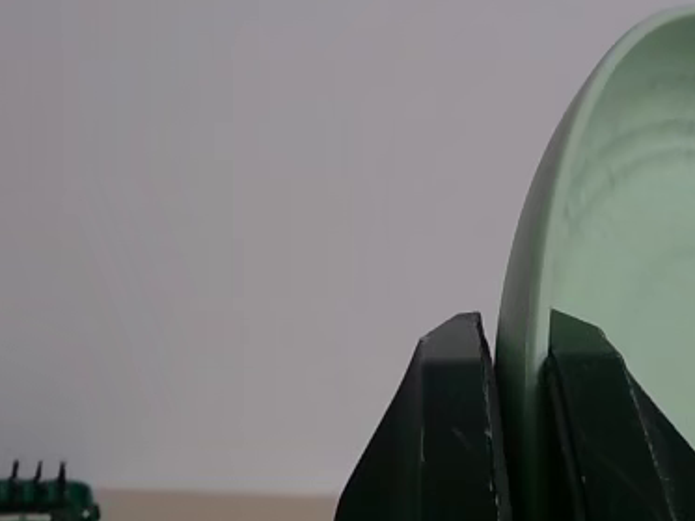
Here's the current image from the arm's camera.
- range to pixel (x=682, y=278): 14.1 centimeters
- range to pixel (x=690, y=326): 13.8 centimeters
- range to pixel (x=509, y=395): 7.8 centimeters
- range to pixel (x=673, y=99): 14.5 centimeters
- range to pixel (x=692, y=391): 13.1 centimeters
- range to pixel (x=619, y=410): 6.7 centimeters
